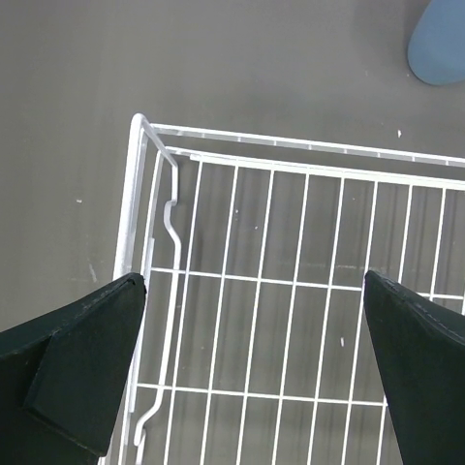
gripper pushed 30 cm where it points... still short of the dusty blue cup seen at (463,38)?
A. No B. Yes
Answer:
A
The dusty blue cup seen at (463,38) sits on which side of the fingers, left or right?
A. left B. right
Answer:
B
